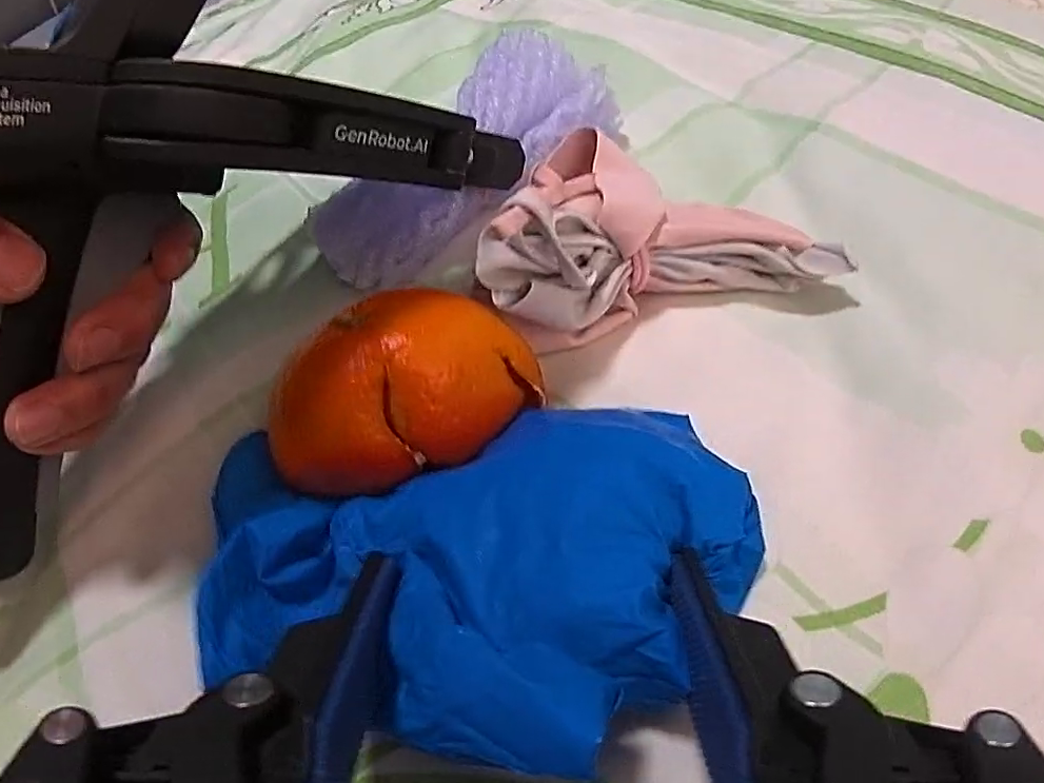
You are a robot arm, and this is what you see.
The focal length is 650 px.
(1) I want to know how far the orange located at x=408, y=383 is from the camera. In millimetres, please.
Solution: 136
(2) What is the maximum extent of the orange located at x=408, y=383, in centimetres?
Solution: 6.3
